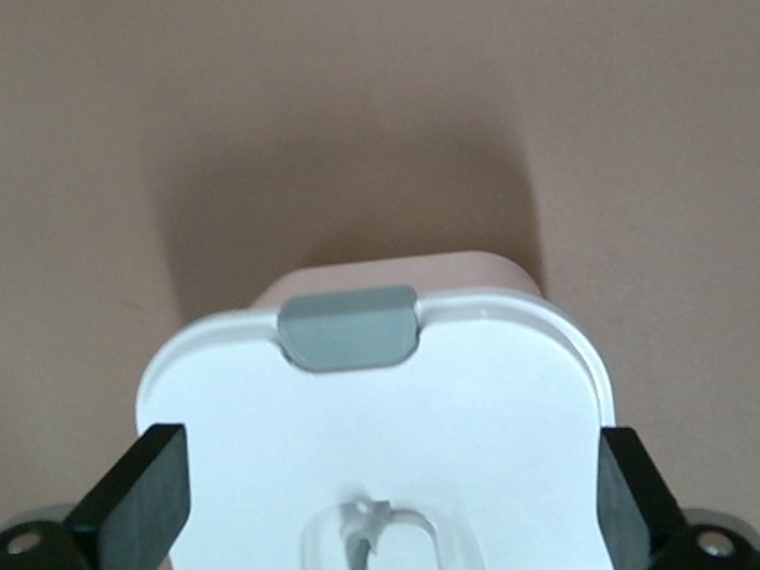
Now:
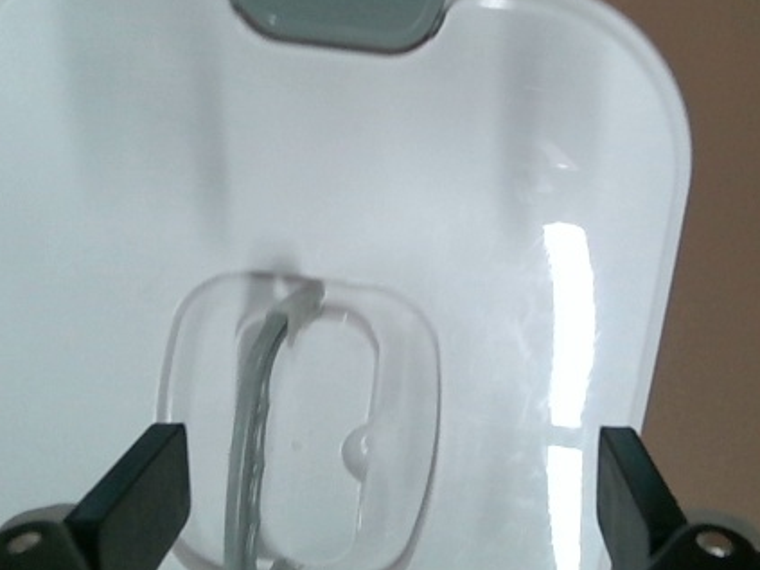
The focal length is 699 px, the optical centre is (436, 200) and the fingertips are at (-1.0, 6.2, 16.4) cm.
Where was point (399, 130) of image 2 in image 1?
[410, 406]
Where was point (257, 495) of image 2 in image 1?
out of view
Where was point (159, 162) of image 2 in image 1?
[267, 455]
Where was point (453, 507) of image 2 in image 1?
out of view
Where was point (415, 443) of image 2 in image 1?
out of view
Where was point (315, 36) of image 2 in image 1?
[343, 367]
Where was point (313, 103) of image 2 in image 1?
[352, 402]
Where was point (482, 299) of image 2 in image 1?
[491, 491]
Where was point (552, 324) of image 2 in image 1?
[540, 498]
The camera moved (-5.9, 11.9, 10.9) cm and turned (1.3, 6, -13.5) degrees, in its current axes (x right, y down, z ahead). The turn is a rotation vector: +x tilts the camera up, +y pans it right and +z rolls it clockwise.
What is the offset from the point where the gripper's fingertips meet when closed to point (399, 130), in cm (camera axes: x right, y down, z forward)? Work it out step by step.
In image 1: (410, 406)
Lens distortion: small
Without the rotation = (410, 406) rotated by (-1.3, -6, 13.5) degrees = (286, 405)
Disparity in y = 405 - 130 = 275 px
Pixels from centre = 405 - 200 = 205 px
Depth = (focal length × move down - pixels from centre × move ahead) / disparity = (699 × 11.9 - 205 × 10.9) / 275 = (8318.1 - 2234.5) / 275 = 6083.6 / 275 = 22.1 cm
Right of the camera = (x - centre x) × depth / focal length = (399 - 436) × 22.1 / 699 = -1.2 cm
Down from the camera = (y - centre y) × depth / focal length = (130 - 200) × 22.1 / 699 = -2.2 cm
Offset = (right, down, depth) - fingertips = (-1.2, -2.2, 22.1) - (-1.0, 6.2, 16.4) = (-0.2, -8.4, 5.7) cm
Between the fingers? no
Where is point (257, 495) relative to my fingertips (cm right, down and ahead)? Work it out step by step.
In image 1: out of view, so can't triangulate
Depth ≈ 25.1 cm
Right of the camera = (x - centre x) × depth / focal length = (257 - 436) × 25.1 / 699 = -6.4 cm
Down from the camera = (y - centre y) × depth / focal length = (495 - 200) × 25.1 / 699 = 10.6 cm
Offset = (right, down, depth) - fingertips = (-6.4, 10.6, 25.1) - (-1.0, 6.2, 16.4) = (-5.4, 4.4, 8.7) cm
Between the fingers? no
